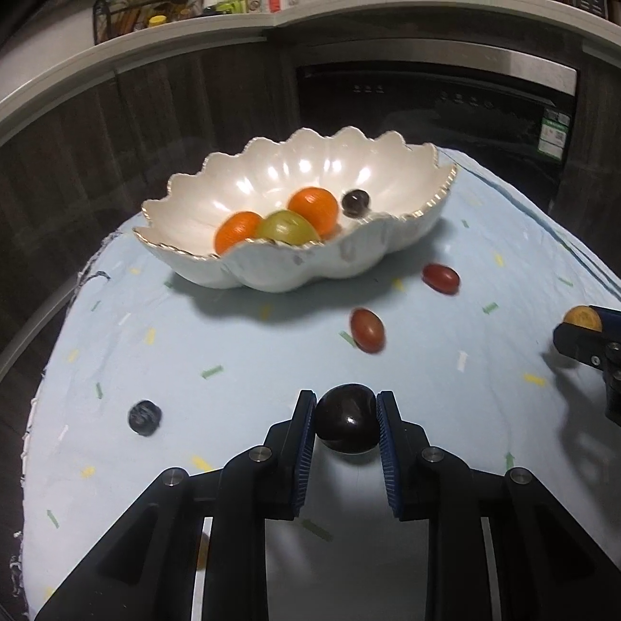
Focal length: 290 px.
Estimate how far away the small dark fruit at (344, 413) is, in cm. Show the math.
Physical size ≈ 2.8 cm
Opposite edges: (341, 385), (350, 454)
Apparent size = √((350 − 341)² + (454 − 385)²) = 70 px
Distance from the camera = focal length × physical size / apparent size = 290 × 2.8 / 70 = 11.6 cm
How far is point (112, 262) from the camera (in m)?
0.27
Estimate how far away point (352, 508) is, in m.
0.12
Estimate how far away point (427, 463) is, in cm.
7.0
